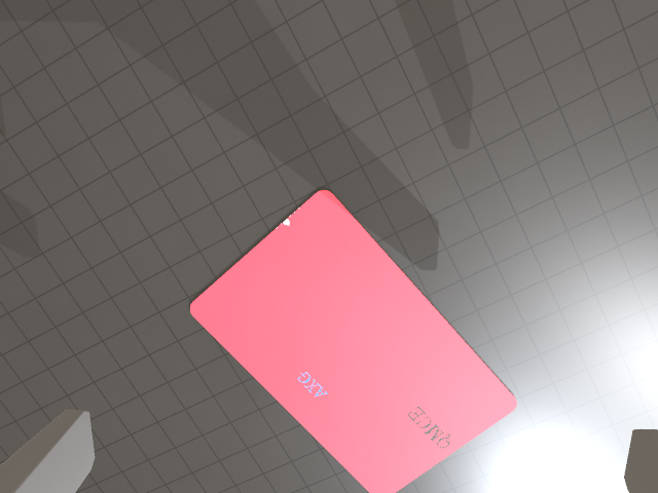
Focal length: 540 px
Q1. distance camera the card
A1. 15.7 cm.

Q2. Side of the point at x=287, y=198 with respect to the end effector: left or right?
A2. Left.

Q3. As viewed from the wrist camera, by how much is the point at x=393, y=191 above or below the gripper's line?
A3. 4.1 cm up.

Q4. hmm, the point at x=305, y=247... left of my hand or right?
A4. Left.

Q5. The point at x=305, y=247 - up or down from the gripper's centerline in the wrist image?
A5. Up.

